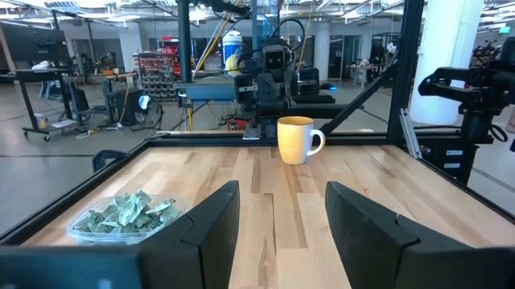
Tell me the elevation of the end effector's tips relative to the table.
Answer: The fingertips are 16.6 centimeters off the table.
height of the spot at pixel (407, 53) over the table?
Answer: Measured up from the table, the spot at pixel (407, 53) is at 18.5 centimeters.
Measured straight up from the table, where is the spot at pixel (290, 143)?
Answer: The spot at pixel (290, 143) is 3.5 centimeters above the table.
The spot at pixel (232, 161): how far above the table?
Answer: The spot at pixel (232, 161) is 0.0 centimeters above the table.
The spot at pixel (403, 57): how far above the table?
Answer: Relative to the table, the height of the spot at pixel (403, 57) is 17.7 centimeters.
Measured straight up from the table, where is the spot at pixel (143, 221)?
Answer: Measured up from the table, the spot at pixel (143, 221) is at 1.6 centimeters.
